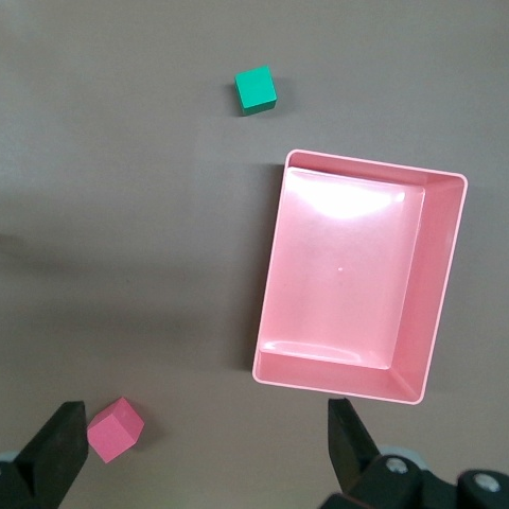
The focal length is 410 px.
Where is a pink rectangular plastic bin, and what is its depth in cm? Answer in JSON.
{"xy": [367, 228], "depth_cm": 64.0}
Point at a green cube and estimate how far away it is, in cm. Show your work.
Pixel: (255, 84)
Opposite edges: (239, 95), (274, 86)
Size in pixels = √((274 − 239)² + (95 − 86)²) = 36 px
Real size ≈ 5.0 cm
Distance from the camera = focal length × real size ÷ size in pixels = 410 × 5.0 ÷ 36 = 56.9 cm
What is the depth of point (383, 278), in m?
0.65
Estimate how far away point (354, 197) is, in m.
0.64
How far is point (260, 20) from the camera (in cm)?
60.8
